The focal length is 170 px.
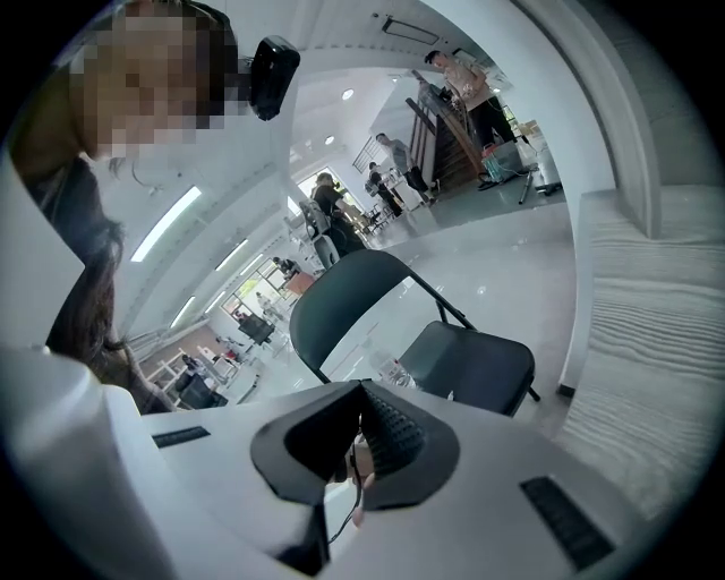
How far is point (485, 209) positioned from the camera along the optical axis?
133.2 centimetres

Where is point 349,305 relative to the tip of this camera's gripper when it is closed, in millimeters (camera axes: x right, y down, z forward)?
(-32, -23, 406)

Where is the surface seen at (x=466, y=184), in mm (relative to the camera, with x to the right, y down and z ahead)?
(1837, -1974, 2436)

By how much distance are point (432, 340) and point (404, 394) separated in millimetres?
525

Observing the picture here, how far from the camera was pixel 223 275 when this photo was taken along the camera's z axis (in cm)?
384.0

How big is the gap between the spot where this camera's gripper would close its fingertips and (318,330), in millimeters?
408

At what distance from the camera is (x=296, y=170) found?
128.44 inches

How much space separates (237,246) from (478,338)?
4.680m

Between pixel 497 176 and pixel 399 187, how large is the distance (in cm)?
243.9

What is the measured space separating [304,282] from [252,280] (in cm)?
172.6

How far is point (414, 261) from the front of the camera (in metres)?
2.315

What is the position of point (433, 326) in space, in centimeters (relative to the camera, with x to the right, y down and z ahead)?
(26.2, 11.6, 59.9)

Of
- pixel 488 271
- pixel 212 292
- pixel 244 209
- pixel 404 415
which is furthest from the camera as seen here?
pixel 212 292

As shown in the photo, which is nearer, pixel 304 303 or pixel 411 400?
pixel 411 400

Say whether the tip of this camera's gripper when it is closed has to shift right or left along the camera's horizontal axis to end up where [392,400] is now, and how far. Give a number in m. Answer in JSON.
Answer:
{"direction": "right", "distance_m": 0.023}

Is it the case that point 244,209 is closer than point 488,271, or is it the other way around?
point 488,271

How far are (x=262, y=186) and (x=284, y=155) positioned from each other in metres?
0.744

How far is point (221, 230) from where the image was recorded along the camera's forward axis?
9.147ft

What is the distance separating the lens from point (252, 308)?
4.197m

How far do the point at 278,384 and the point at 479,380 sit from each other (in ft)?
8.688

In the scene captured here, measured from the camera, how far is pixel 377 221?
450.2cm

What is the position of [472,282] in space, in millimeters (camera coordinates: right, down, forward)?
(892, -103, 1236)

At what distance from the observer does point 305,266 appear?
416.9cm

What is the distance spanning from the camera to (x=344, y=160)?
13.141 feet

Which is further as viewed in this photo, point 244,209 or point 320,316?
point 244,209

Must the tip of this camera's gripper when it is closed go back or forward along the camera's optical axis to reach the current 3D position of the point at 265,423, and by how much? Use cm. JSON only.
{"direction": "back", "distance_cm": 5.4}

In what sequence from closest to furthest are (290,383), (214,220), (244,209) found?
(290,383) < (214,220) < (244,209)
